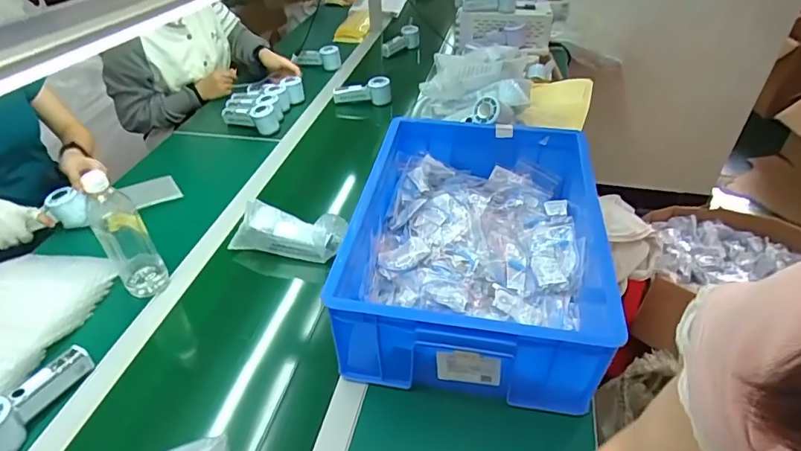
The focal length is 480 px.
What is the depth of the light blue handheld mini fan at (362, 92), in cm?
130.9
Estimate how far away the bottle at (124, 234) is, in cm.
76.0
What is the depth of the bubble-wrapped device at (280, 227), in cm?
87.8
